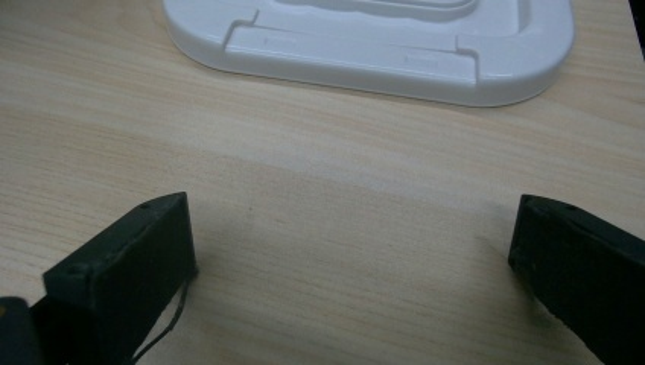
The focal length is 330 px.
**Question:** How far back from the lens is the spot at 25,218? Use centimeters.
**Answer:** The camera is 10.4 cm from the spot at 25,218.

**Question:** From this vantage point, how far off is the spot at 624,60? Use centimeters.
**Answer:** Roughly 13.5 cm.

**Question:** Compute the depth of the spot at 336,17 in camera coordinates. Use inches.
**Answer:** I'd say 5.5 in.

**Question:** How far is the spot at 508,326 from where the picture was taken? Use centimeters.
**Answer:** Its depth is about 8.9 cm.

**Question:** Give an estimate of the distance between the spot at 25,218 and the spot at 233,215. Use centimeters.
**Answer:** 6.6 cm or so.

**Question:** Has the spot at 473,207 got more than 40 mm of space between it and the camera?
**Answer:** yes

